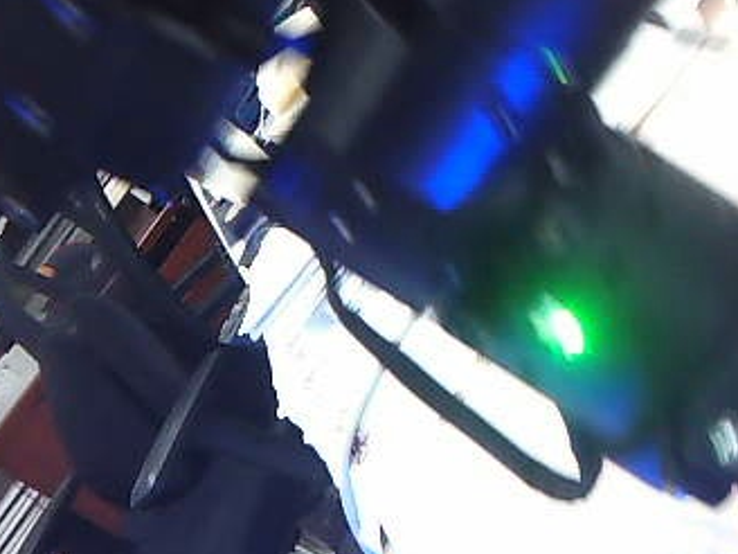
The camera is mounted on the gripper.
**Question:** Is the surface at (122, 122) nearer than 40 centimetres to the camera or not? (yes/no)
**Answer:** yes

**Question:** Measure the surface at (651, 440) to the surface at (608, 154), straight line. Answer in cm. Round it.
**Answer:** I'd say 5 centimetres.

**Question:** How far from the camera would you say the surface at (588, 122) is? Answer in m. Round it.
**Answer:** Approximately 0.19 metres.

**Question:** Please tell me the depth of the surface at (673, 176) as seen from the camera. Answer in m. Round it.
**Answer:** 0.19 metres or so.

